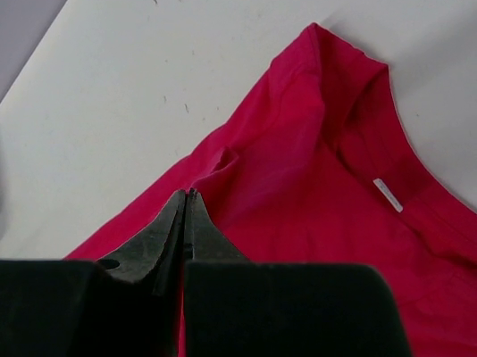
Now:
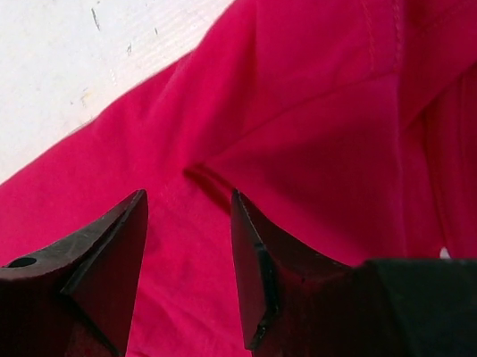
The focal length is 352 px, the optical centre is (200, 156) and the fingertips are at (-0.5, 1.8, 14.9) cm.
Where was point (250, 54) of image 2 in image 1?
[265, 99]
